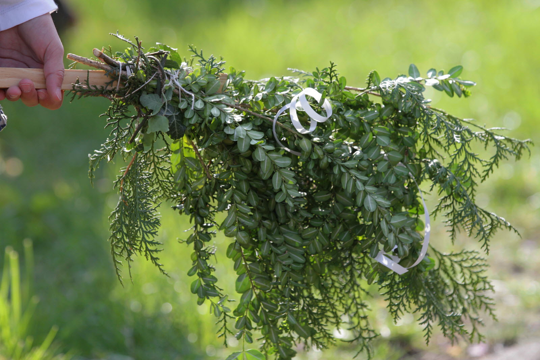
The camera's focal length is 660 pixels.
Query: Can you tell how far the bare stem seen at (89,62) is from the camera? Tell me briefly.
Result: Somewhere near 77.3 centimeters.
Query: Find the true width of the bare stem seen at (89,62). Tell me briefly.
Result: About 0.8 centimeters, judging by the image.
